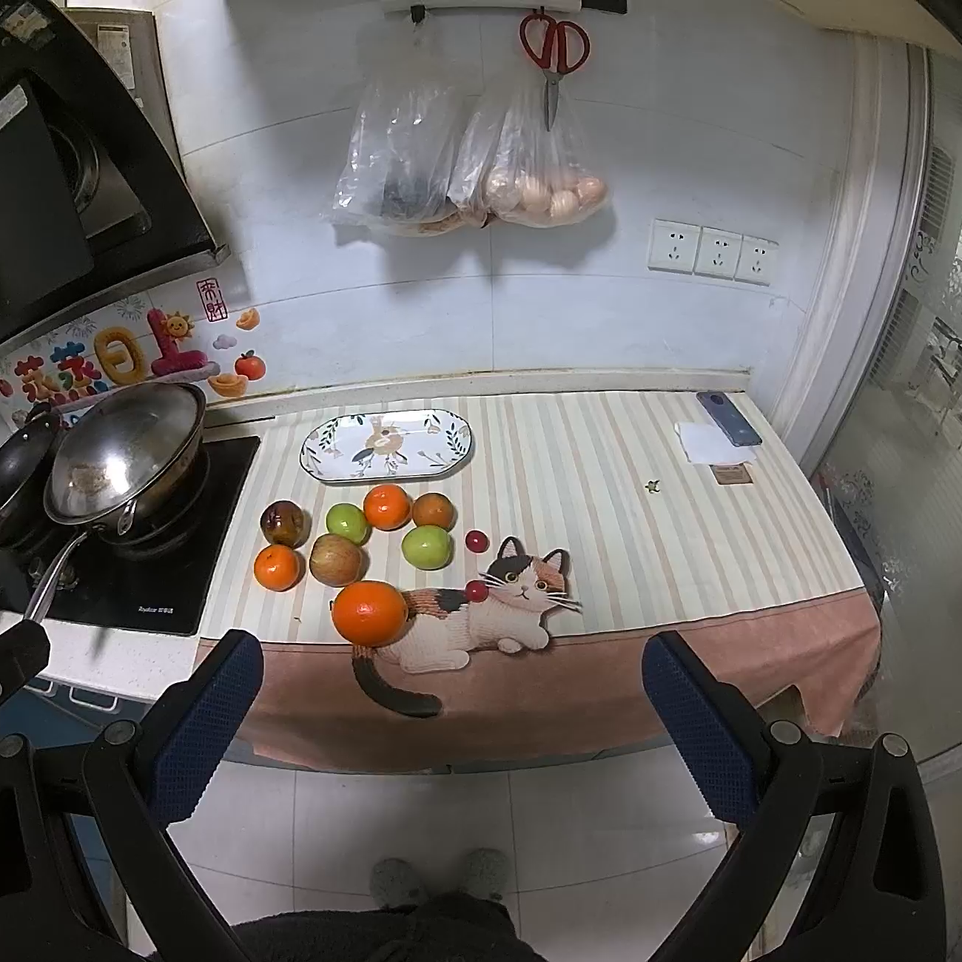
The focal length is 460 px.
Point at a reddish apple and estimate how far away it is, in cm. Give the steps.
Location: (334, 559)
Endpoints: (311, 551), (362, 575)
Span in pixels = √((362 - 311)² + (575 - 551)²) = 56 px
Physical span ≈ 7.0 cm
Distance from the camera = focal length · physical span / span in pixels = 460 · 7.0 / 56 = 57.5 cm
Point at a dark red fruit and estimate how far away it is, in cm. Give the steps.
Location: (284, 522)
Endpoints: (272, 502), (294, 546)
Span in pixels = √((294 - 272)² + (546 - 502)²) = 49 px
Physical span ≈ 6.7 cm
Distance from the camera = focal length · physical span / span in pixels = 460 · 6.7 / 49 = 62.9 cm
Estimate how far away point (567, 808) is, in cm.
97.4
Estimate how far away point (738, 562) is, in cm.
55.1
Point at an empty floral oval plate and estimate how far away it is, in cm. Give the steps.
Location: (455, 443)
Endpoints: (299, 453), (473, 441)
Span in pixels = √((473 - 299)² + (453 - 441)²) = 174 px
Physical span ≈ 28.5 cm
Distance from the camera = focal length · physical span / span in pixels = 460 · 28.5 / 174 = 75.3 cm
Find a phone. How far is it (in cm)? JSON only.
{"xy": [727, 417], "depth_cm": 75.0}
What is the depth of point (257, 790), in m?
1.025
